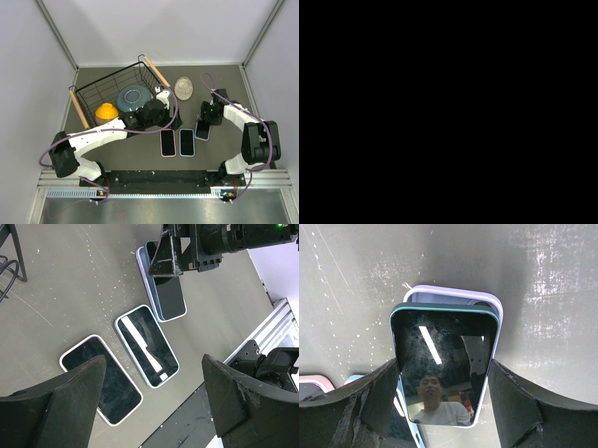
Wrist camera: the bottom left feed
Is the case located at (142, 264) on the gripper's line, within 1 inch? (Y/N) N
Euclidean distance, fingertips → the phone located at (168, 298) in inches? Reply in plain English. Straight-line range from the fingertips to the phone located at (168, 298): 9.4 inches.
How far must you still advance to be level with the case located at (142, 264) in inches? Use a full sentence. The approach-axis offset between the TCP and the case located at (142, 264) is 9.9 inches.
